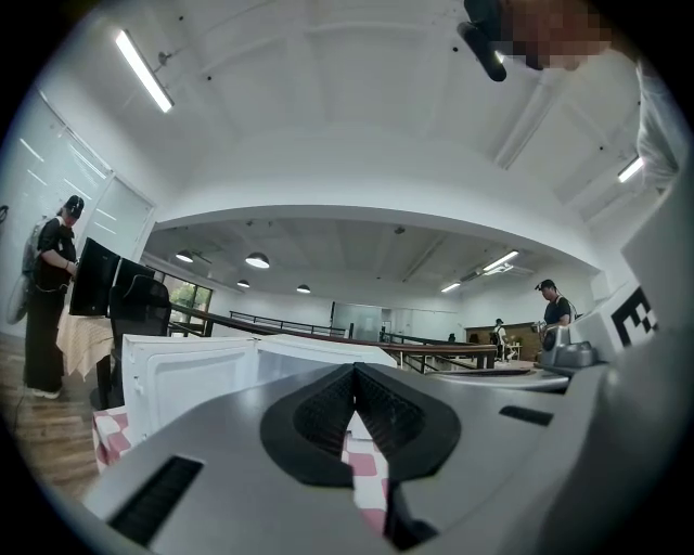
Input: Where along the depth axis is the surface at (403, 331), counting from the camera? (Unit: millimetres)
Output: 5100 millimetres
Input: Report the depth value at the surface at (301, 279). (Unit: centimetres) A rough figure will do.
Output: 559 centimetres
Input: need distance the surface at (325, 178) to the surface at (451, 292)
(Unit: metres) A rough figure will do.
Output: 5.37 metres
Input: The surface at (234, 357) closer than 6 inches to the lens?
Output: no
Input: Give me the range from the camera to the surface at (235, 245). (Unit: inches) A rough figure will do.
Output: 164 inches
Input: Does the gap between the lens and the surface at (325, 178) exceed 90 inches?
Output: no
